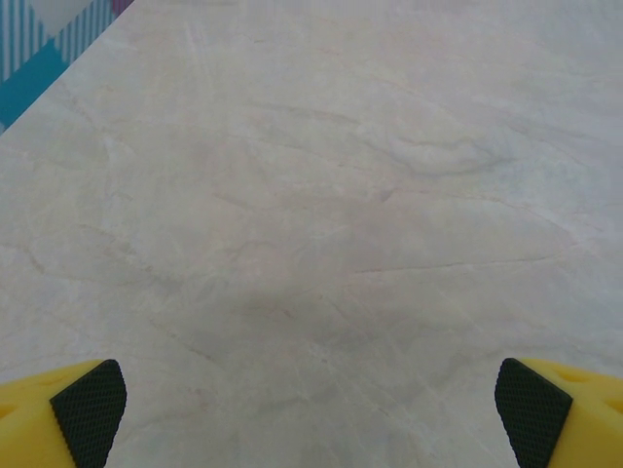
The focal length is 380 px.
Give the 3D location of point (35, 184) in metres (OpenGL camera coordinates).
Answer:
(-0.165, 0.031, -0.231)

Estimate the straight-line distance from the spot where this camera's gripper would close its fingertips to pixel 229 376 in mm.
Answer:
88

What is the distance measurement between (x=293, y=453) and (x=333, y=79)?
23.6 centimetres

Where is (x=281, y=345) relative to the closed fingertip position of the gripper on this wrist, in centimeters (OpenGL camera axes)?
(-1.2, -1.5, -8.3)

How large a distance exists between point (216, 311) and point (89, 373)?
0.343ft

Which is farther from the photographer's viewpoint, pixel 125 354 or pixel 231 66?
pixel 231 66

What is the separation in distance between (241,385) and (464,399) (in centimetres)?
9.6

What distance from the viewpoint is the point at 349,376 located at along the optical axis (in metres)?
0.167

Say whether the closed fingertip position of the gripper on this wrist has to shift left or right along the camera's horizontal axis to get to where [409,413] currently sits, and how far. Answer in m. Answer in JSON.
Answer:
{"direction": "right", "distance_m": 0.042}

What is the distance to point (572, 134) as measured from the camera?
0.241 m

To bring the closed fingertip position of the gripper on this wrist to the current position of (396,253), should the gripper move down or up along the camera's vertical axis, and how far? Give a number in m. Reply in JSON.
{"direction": "up", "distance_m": 0.025}

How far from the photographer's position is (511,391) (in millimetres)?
87

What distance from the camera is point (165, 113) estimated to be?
262 millimetres

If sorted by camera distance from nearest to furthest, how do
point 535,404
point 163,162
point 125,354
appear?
point 535,404 < point 125,354 < point 163,162

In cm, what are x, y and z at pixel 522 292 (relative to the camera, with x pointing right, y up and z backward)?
(10.6, -2.8, -18.6)

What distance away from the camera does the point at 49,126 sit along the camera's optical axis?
0.259m

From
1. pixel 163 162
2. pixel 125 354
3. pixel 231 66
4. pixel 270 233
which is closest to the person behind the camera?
pixel 125 354

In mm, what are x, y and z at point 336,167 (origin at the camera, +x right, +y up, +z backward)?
(18, 41, -232)

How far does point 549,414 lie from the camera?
74 mm

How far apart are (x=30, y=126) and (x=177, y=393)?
0.217 m

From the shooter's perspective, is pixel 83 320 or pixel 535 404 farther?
pixel 83 320

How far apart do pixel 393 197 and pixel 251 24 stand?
0.673 feet

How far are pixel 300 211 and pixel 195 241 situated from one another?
60mm

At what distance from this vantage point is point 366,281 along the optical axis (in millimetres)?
191

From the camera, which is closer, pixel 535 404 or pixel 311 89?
pixel 535 404

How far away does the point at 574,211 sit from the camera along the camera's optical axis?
0.210 metres

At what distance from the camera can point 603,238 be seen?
0.201 metres
